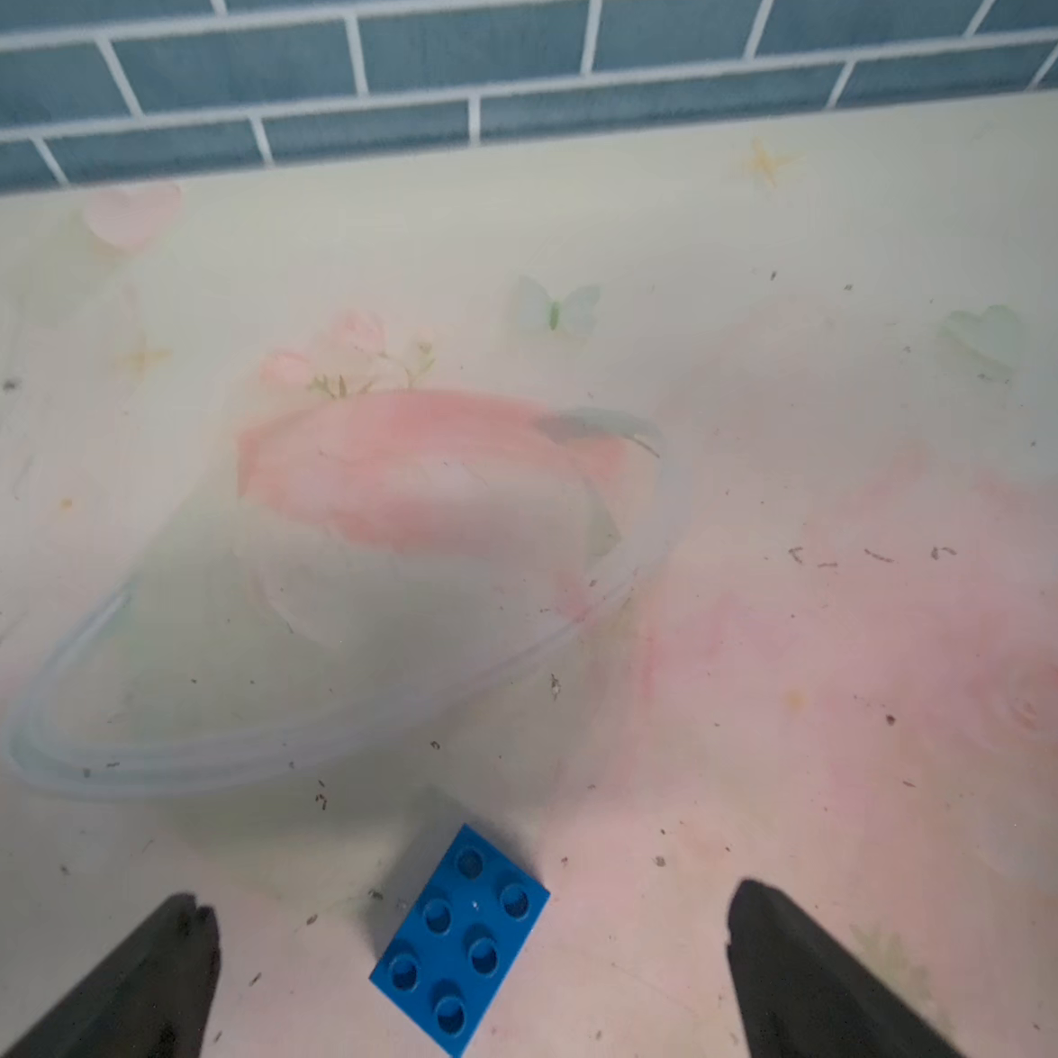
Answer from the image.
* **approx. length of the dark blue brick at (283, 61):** 0.114 metres
